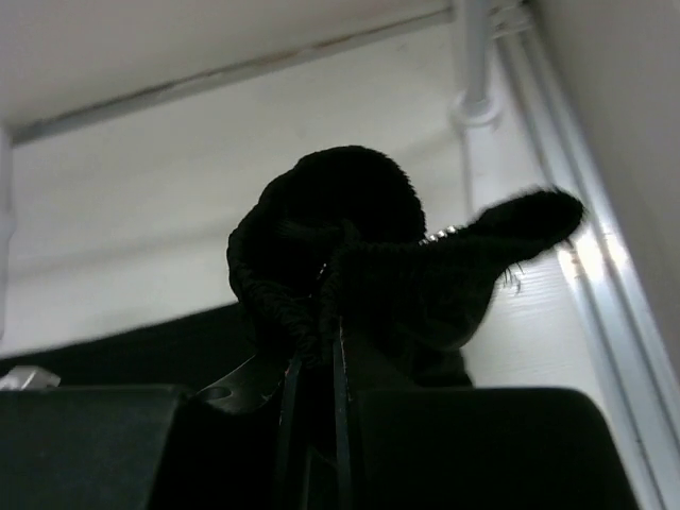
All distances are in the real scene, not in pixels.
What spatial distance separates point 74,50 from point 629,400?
0.764m

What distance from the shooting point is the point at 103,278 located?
556 millimetres

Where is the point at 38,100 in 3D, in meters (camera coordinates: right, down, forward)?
(-0.461, -0.240, 0.631)

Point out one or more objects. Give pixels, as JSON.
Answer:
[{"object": "trousers", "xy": [350, 223]}]

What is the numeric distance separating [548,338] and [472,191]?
17.1cm

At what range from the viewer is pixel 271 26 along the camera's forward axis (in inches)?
22.20

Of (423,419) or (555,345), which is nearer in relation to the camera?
(423,419)

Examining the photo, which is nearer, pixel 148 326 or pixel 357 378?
pixel 357 378

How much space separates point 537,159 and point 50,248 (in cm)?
66.0

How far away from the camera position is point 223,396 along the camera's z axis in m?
0.071

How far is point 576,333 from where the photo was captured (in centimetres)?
40.7

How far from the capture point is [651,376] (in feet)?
1.282

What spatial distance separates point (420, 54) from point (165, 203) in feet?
1.304

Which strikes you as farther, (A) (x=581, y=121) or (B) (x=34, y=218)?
(B) (x=34, y=218)

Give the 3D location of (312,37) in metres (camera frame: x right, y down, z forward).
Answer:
(-0.041, -0.313, 0.593)

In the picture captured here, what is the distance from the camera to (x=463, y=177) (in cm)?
48.4

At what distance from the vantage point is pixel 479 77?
428 mm

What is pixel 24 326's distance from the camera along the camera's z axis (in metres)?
0.561
